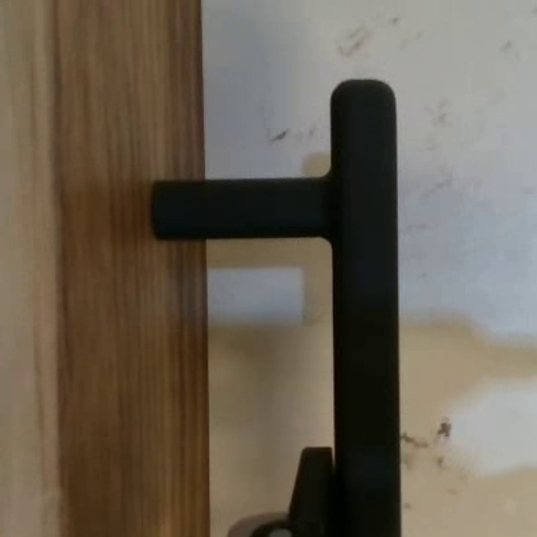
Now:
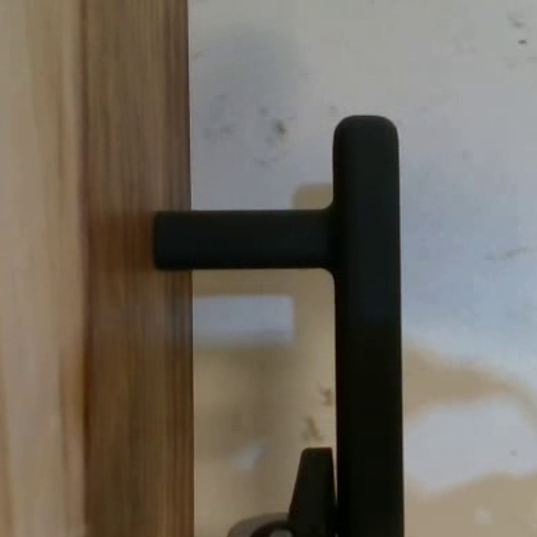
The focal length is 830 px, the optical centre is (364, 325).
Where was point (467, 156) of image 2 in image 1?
out of view
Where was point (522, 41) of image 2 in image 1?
out of view
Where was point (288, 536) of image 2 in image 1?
on the gripper
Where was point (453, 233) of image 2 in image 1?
out of view
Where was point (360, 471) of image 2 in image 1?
moved
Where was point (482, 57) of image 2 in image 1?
out of view
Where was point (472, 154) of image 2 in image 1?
out of view
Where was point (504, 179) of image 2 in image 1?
out of view
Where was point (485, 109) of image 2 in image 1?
out of view
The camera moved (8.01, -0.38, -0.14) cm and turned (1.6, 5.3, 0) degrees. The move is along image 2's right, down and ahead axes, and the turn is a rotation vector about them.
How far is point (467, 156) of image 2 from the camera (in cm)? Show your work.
In image 1: out of view, so can't triangulate
Depth by eye ≈ 26.0 cm
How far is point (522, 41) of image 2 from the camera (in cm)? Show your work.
In image 1: out of view, so can't triangulate
Depth by eye ≈ 26.1 cm
